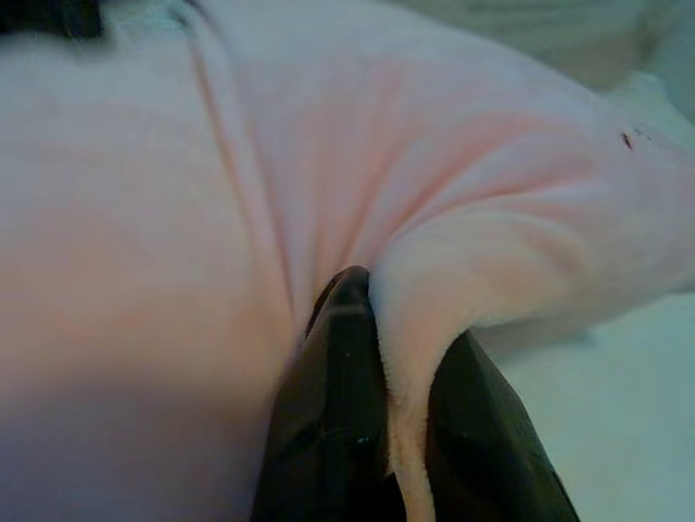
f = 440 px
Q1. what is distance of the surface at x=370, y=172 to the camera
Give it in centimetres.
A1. Roughly 11.6 cm.

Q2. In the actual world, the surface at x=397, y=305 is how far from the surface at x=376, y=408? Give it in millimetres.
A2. Roughly 18 mm.

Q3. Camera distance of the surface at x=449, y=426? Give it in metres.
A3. Roughly 0.058 m.

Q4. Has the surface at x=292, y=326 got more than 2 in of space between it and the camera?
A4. Yes.

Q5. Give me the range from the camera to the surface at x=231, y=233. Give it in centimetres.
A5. Roughly 10.1 cm.

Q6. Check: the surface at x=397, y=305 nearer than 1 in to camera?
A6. No.

